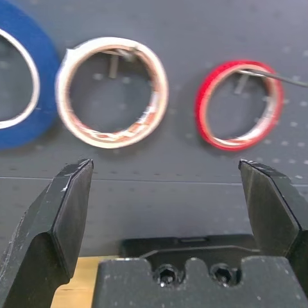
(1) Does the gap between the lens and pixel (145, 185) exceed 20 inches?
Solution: no
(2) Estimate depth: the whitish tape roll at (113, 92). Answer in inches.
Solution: about 8.9 inches
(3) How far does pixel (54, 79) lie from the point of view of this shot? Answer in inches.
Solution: about 7.9 inches
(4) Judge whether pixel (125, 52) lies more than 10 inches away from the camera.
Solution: no
